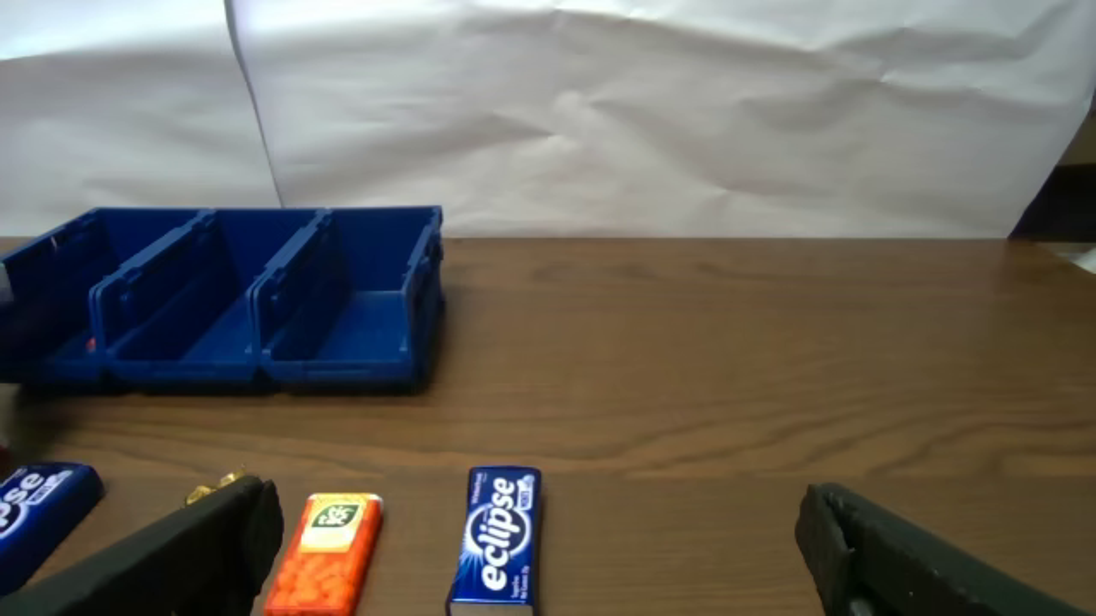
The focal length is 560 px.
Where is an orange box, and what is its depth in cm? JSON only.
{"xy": [321, 572], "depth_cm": 25.4}
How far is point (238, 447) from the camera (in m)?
0.343
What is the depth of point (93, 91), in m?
0.540
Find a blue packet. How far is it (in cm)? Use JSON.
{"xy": [492, 591], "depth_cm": 23.9}
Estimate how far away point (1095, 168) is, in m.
0.691
